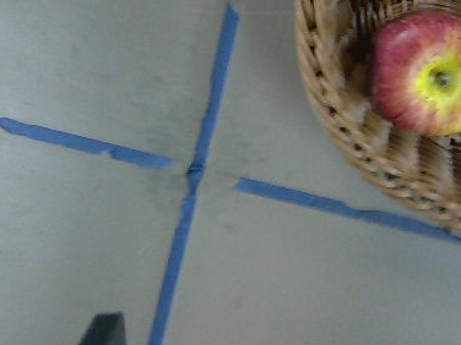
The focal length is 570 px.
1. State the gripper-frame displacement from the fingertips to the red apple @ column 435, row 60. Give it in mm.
right by 79, up by 76, forward by 135
